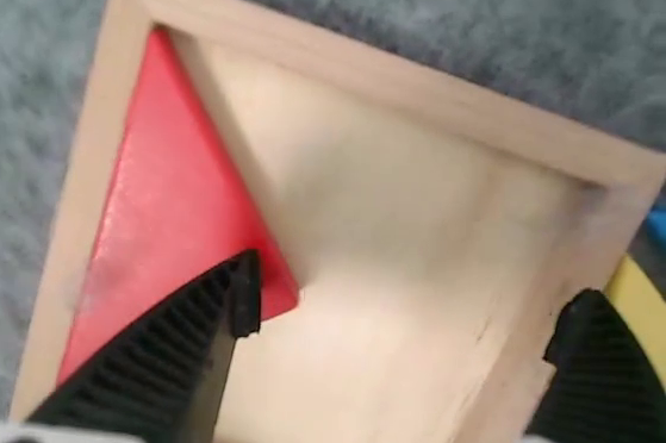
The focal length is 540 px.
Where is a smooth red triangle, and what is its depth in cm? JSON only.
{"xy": [180, 212], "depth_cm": 12.5}
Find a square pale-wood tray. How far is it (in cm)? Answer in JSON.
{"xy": [440, 212], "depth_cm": 12.8}
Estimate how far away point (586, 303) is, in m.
0.106
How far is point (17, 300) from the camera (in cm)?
13.7
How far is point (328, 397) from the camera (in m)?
0.143
